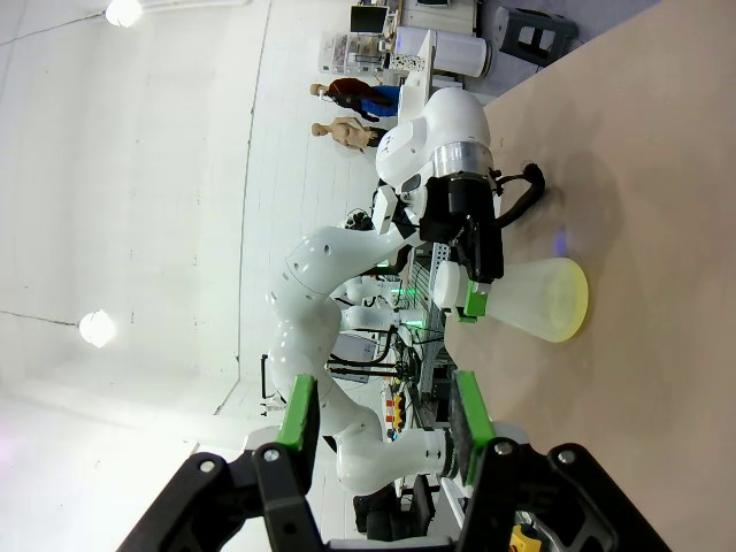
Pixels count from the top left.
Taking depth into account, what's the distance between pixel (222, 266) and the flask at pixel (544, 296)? around 425.7cm
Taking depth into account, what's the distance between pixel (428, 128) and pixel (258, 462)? around 52.5cm
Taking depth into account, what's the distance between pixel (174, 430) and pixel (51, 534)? around 172.2cm
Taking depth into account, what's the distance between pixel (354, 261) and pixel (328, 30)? around 428.0cm
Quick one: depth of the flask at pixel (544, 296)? around 53.2cm
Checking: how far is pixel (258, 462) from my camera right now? around 9.8cm
